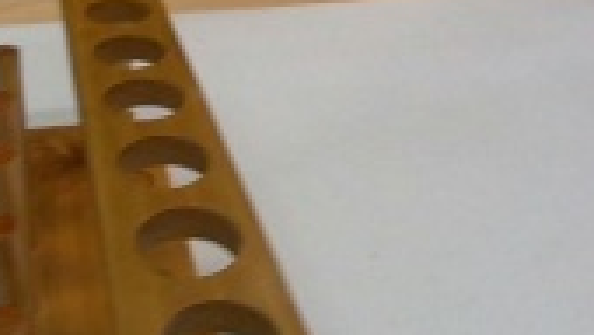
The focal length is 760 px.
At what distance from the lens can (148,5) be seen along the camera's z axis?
0.851ft

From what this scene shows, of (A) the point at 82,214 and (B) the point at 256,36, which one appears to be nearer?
(A) the point at 82,214

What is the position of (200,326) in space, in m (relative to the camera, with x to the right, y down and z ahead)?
(-0.019, 0.031, 0.152)

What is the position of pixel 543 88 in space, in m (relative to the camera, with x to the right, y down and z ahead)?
(0.135, -0.044, 0.420)

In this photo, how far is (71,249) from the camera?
0.848 feet

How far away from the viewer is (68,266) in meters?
0.252

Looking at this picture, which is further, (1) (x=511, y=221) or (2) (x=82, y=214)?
(1) (x=511, y=221)

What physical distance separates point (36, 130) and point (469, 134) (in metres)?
0.202

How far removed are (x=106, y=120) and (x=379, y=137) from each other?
18.6cm

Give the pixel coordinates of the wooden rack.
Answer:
(179,256)

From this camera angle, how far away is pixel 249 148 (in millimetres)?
345

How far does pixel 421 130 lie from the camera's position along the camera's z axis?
1.219 feet

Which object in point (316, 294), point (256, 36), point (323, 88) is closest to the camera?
point (316, 294)

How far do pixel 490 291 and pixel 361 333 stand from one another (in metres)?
0.055

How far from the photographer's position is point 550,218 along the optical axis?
1.063 feet

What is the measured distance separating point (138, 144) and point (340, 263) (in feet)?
0.389

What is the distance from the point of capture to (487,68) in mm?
435

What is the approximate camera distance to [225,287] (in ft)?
0.501
